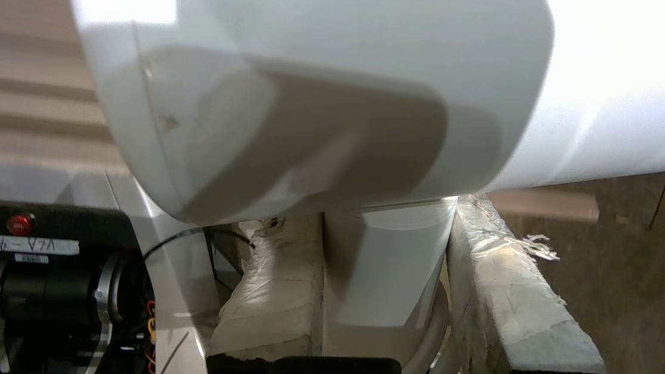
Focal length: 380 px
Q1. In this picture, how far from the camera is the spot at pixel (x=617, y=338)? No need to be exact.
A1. 35 centimeters.

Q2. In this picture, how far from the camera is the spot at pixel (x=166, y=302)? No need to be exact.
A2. 53 centimeters.

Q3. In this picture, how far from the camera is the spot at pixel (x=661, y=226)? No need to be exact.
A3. 32 centimeters.

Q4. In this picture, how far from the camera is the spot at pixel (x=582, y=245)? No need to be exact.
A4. 40 centimeters.

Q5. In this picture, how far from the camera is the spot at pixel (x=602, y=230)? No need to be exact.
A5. 38 centimeters.

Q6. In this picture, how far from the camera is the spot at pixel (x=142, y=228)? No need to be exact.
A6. 49 centimeters.

